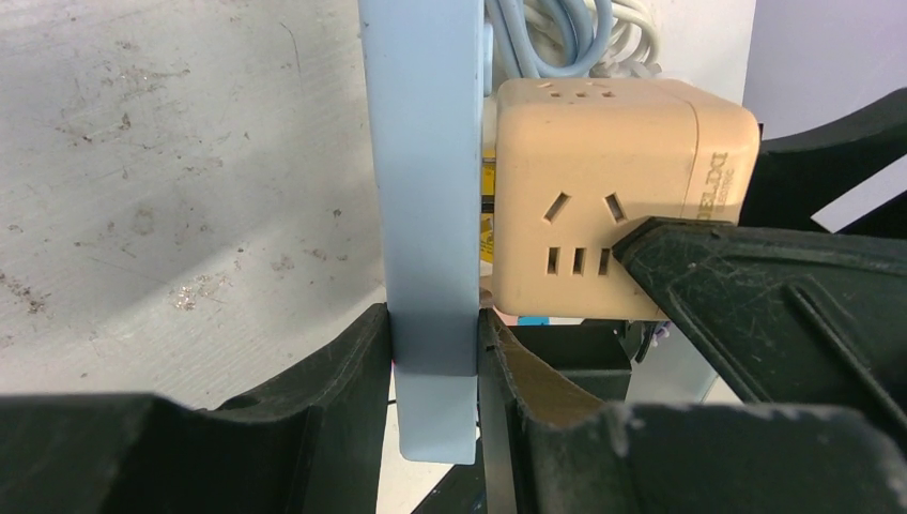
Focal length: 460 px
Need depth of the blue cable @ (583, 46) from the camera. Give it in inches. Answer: 10.0
